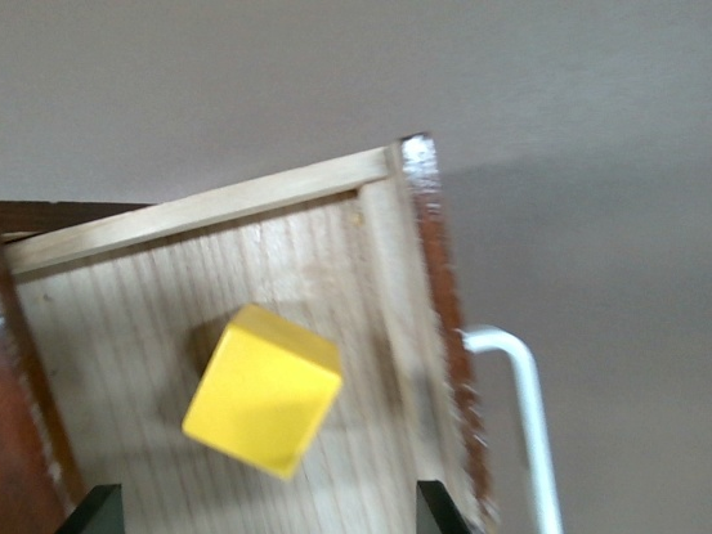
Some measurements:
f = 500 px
Where is the yellow block at (264,389) vertically relative to where my hand is pointing, in the wrist camera image, in centimetres?
3.0cm up
What's the remaining forward stroke to the yellow block at (264,389), in centimetres?
~1.6cm
How far to the left or right of where the gripper is pointing is the yellow block at (264,389), in centimetres?
0.3cm to the left
